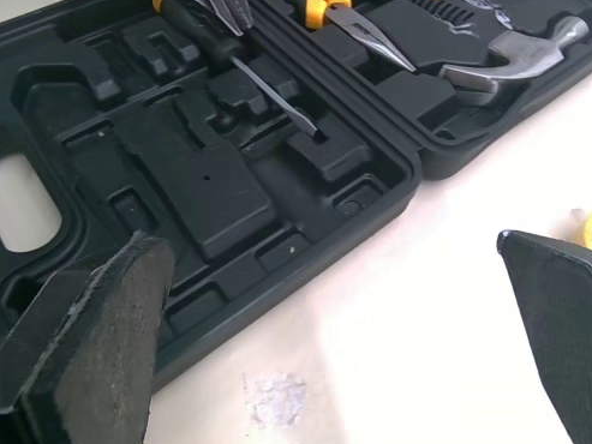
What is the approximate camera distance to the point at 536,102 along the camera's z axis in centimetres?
24.7

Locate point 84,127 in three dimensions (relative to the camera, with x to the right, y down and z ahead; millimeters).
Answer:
(-112, -50, 249)

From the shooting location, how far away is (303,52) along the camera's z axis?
26.3 cm

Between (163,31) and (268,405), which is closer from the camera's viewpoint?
(268,405)

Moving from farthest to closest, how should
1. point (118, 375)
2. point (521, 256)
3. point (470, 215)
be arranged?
1. point (470, 215)
2. point (521, 256)
3. point (118, 375)

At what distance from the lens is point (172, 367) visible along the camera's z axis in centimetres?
17.5

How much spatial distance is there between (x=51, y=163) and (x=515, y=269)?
0.675ft

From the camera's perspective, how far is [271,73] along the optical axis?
26.0 centimetres

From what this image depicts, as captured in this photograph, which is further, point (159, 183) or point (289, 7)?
point (289, 7)

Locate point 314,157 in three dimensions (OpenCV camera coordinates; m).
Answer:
(0.008, -0.032, 0.231)

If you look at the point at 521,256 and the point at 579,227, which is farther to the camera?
the point at 579,227

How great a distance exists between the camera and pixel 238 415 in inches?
7.37

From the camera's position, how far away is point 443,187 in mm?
241

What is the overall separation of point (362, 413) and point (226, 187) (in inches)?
4.46

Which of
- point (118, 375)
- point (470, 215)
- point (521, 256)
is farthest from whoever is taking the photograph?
point (470, 215)

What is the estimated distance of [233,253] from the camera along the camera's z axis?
21.1cm

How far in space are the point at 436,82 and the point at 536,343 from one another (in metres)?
0.195

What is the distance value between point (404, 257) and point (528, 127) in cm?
11.5

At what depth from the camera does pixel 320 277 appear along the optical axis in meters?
0.216

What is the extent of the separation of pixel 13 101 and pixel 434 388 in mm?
250

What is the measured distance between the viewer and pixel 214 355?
7.84 inches

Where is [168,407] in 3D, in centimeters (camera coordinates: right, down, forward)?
(-5.0, 7.3, 18.9)

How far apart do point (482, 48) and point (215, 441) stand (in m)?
0.248
